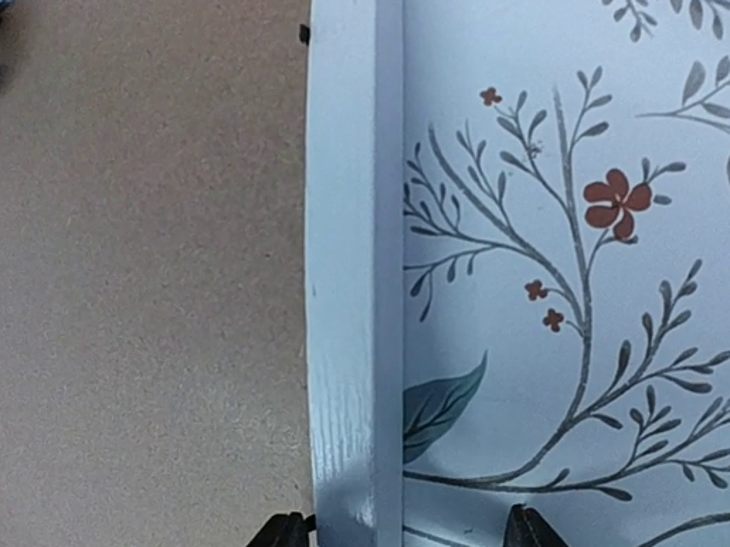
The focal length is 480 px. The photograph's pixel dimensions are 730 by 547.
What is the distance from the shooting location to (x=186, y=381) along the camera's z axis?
0.128m

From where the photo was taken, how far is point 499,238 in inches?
3.63

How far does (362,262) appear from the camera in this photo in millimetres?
89

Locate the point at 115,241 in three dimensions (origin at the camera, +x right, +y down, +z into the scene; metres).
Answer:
(-0.080, -0.011, 0.141)

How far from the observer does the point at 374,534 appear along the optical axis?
0.092 m

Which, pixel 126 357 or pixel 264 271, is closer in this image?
pixel 264 271

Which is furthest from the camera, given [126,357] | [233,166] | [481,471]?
[126,357]

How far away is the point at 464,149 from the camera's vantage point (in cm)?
9.4

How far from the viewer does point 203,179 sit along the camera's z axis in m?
0.124

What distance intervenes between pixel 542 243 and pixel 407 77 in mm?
46

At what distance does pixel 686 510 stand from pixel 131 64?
197 mm

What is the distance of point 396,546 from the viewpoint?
10.0cm

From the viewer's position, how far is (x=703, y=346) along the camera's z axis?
0.075 meters

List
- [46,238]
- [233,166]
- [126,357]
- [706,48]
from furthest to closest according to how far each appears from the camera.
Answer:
[46,238] > [126,357] > [233,166] > [706,48]

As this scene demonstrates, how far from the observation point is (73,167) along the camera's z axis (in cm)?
15.3

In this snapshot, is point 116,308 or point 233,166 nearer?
point 233,166

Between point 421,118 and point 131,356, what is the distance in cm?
11.1

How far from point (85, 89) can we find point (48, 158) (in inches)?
1.31

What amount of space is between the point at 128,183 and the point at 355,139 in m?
0.088

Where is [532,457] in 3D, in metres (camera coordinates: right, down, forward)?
(0.034, 0.038, 0.090)

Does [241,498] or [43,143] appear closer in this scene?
[241,498]

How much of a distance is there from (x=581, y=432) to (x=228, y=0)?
0.142m

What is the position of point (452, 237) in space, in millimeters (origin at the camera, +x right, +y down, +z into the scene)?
(18, -7, 96)
